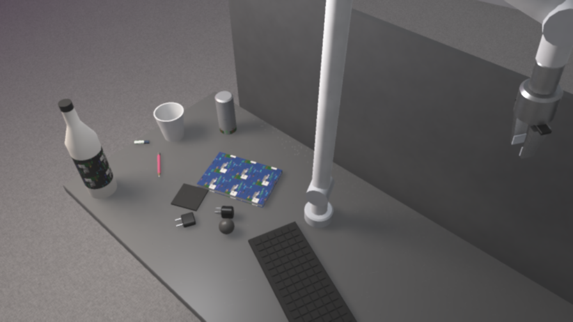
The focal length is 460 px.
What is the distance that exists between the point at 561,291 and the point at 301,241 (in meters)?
0.680

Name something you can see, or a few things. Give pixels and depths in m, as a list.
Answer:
- can (226, 112): 1.356 m
- tile (189, 197): 1.245 m
- keyboard (298, 277): 1.062 m
- bottle (87, 154): 1.134 m

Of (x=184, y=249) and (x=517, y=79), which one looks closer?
(x=517, y=79)

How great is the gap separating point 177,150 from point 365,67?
59.9cm

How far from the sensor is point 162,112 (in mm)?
1391

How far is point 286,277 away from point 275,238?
0.111 meters

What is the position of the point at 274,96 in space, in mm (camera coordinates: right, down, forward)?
(-42, -217, 1558)

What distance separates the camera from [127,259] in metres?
2.070

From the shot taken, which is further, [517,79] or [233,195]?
[233,195]

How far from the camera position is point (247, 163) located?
1.318 m

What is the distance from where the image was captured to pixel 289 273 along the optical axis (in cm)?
106.7

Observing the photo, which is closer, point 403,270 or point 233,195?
point 403,270

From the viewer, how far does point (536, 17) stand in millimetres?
644

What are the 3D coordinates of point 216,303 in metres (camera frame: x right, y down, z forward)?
(-0.157, 0.321, 1.034)

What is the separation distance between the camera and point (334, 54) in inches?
32.30

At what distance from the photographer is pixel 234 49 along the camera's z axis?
1563 mm

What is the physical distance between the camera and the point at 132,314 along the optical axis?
1.888 metres

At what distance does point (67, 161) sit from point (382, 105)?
1.925m
